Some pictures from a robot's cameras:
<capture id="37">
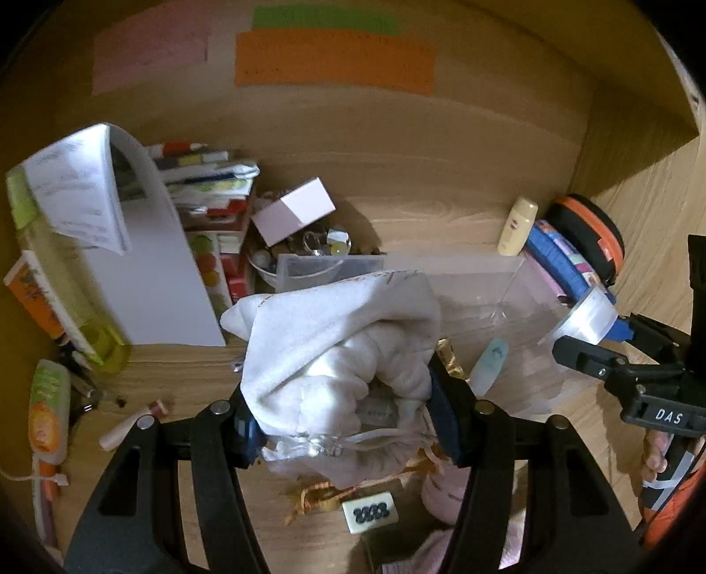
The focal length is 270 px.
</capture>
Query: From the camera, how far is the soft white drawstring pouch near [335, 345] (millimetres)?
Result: Approx. 81 millimeters.
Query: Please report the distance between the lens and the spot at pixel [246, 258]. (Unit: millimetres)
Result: Approx. 239 millimeters.
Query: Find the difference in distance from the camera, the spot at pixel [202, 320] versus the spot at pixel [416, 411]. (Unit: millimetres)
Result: Approx. 119 millimeters.
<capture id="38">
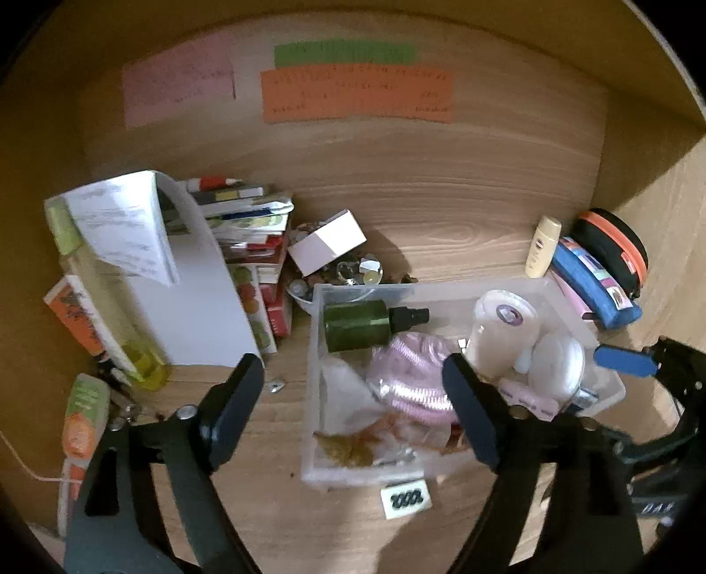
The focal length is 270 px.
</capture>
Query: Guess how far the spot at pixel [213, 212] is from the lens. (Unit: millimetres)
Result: Approx. 210 millimeters.
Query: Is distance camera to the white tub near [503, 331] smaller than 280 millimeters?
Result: Yes.
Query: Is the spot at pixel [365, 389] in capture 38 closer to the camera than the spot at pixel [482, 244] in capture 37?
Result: Yes.
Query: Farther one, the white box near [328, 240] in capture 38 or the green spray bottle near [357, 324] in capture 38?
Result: The white box.
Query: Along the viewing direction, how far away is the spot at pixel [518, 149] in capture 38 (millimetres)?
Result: Approx. 279 millimeters.
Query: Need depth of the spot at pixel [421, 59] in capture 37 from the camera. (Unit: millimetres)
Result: Approx. 207 millimeters.
